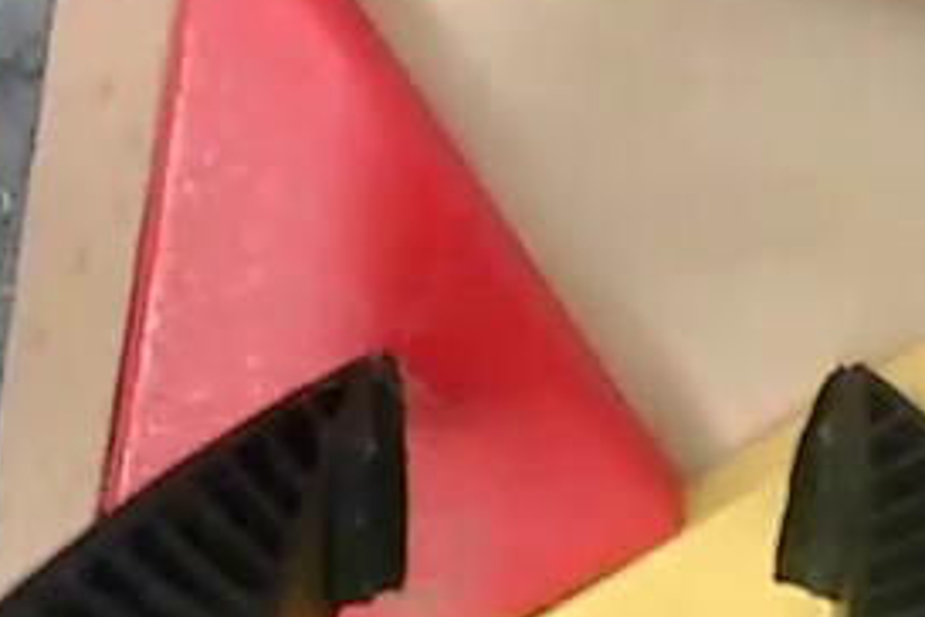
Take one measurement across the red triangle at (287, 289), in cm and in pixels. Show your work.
Actual size: about 3.9 cm
Edges: (115, 405), (469, 167)
Size in pixels = sqrt((469 - 115)^2 + (405 - 167)^2) = 427 px
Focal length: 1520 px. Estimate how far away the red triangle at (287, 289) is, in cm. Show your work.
Distance from the camera = focal length * actual size / size in pixels = 1520 * 3.9 / 427 = 13.9 cm
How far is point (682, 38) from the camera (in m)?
0.125
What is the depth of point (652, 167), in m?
0.128
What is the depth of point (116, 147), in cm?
12.9
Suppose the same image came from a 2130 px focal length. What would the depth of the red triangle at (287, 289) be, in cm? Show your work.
Distance from the camera = focal length * actual size / size in pixels = 2130 * 3.9 / 427 = 19.5 cm
